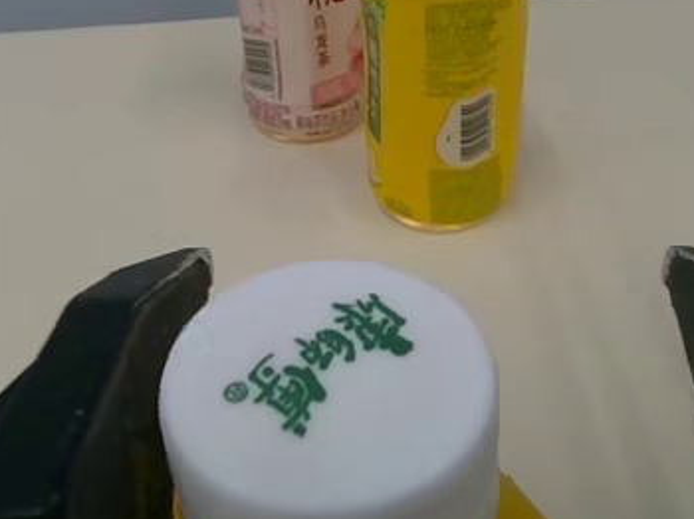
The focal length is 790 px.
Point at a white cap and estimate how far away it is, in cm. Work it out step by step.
Pixel: (330, 387)
Opposite edges: (168, 449), (497, 443)
Span in pixels = √((497 − 168)² + (449 − 443)²) = 329 px
Physical span ≈ 2.7 cm
Distance from the camera = focal length × physical span / span in pixels = 790 × 2.7 / 329 = 6.5 cm
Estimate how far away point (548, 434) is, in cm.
23.5
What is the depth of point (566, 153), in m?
0.35
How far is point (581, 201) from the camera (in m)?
0.33
